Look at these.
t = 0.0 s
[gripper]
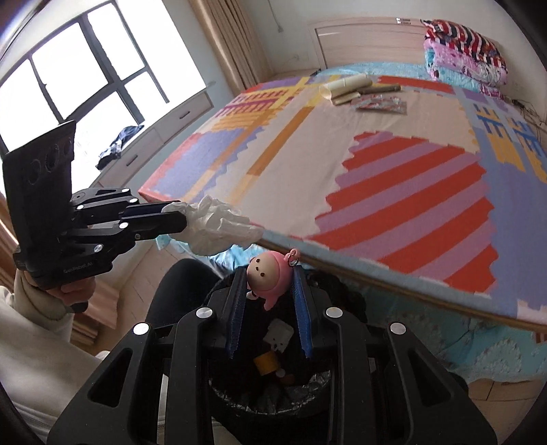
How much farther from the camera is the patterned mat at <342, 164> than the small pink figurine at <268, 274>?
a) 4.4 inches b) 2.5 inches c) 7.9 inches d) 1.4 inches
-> a
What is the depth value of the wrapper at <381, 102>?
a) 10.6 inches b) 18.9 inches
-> a
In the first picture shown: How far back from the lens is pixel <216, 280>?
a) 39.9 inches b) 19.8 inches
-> b
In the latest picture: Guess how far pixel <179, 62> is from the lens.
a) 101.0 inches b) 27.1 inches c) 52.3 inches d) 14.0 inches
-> c
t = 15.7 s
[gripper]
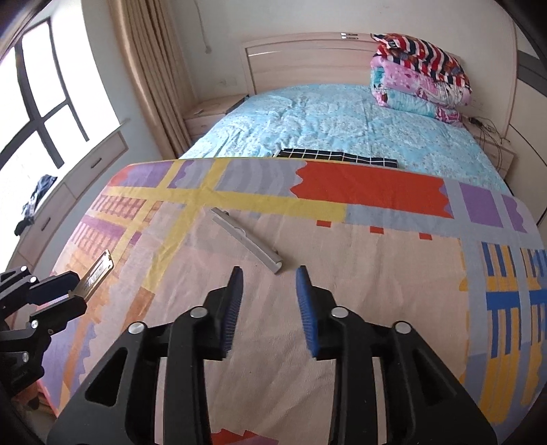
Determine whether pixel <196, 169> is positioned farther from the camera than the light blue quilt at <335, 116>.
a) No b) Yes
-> a
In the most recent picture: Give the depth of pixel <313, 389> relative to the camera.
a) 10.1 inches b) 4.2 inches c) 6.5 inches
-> b
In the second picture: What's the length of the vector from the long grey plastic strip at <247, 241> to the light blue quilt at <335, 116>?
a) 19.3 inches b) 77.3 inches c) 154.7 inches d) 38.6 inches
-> d
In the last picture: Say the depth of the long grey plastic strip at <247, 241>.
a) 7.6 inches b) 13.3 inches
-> a
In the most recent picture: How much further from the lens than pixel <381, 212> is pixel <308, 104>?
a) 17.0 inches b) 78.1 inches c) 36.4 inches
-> c
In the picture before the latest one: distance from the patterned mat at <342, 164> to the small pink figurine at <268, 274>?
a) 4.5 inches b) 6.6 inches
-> b
